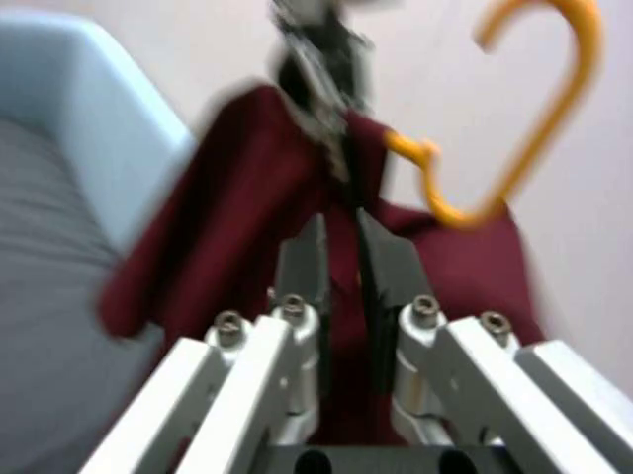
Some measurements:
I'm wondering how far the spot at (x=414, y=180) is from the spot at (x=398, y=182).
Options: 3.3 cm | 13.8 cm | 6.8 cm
3.3 cm
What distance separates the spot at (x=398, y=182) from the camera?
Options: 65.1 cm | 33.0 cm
65.1 cm
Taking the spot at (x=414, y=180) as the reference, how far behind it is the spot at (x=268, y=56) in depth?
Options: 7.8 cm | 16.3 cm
16.3 cm
